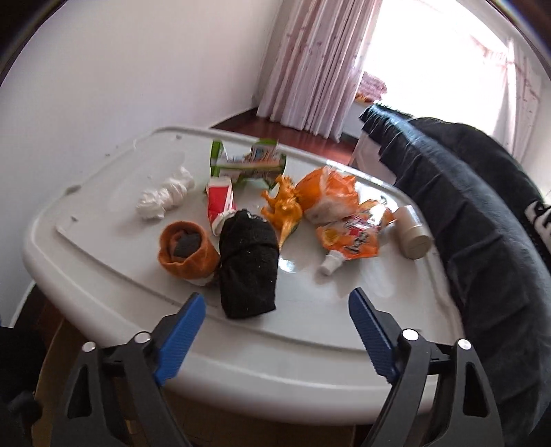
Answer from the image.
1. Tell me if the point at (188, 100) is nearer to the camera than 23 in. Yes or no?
No.
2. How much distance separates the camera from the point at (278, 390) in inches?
Roughly 4.9 in.
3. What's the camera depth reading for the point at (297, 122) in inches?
Roughly 66.6 in.
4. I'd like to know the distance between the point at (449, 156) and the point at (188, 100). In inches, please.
Roughly 41.8 in.
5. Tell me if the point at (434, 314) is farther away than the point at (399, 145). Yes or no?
No.
